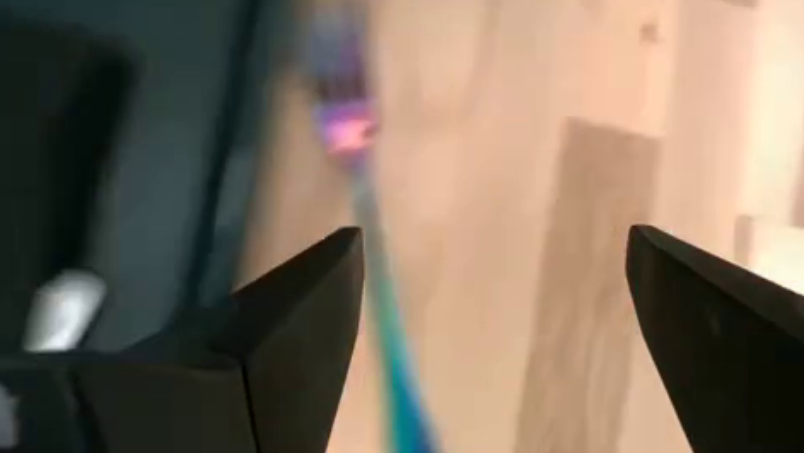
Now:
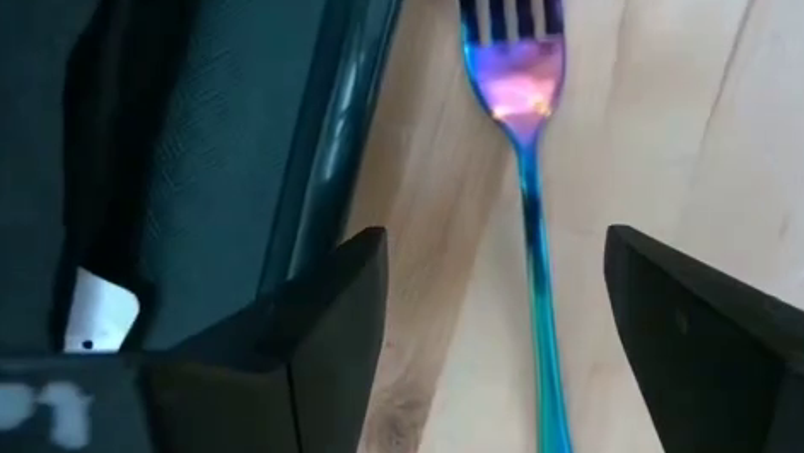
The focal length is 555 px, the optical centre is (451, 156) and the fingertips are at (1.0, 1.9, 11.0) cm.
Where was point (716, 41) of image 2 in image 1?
[460, 98]
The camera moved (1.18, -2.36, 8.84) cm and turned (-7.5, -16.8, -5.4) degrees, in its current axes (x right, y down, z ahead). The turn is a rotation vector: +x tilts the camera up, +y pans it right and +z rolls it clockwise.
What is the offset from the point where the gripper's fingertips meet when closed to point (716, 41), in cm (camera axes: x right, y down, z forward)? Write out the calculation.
Match in image 1: (460, 98)
Lens distortion: small
With the camera's turn undone = (460, 98) rotated by (7.5, 16.8, 5.4) degrees = (640, 27)
Parallax in x = 640 − 716 = -76 px
Pixels from centre = 640 − 451 = 189 px
Depth = (focal length × move right − pixels from centre × move ahead) / parallax = (555 × 1.18 − 189 × 8.84) / (-76) = (654.9 − 1670.76) / (-76) = -1015.86 / (-76) = 13.4 cm
Right of the camera = (x − centre x) × depth / focal length = (716 − 451) × 13.4 / 555 = 6.4 cm
Down from the camera = (y − centre y) × depth / focal length = (41 − 156) × 13.4 / 555 = -2.8 cm
From the fingertips = (right, down, depth) − fingertips = (6.4, -2.8, 13.4) − (1.0, 1.9, 11.0) = (5.4, -4.7, 2.4) cm
Between the fingers? no
